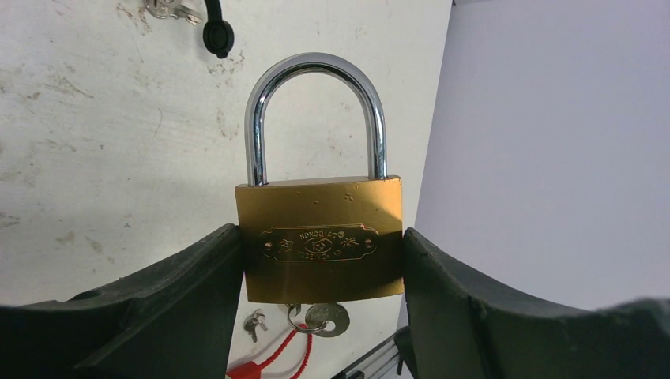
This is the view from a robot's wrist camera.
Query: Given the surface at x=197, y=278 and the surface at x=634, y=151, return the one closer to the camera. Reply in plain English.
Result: Of the two, the surface at x=197, y=278 and the surface at x=634, y=151, the one nearest the camera is the surface at x=197, y=278.
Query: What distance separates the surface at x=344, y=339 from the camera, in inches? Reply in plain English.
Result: Along the camera's viewing axis, the surface at x=344, y=339 is 19.9 inches out.
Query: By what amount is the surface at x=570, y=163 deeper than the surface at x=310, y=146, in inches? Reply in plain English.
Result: How much farther the surface at x=570, y=163 is than the surface at x=310, y=146 from the camera: 10.1 inches.
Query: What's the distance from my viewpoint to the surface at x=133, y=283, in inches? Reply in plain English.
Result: Seen from the camera, the surface at x=133, y=283 lies at a depth of 3.3 inches.
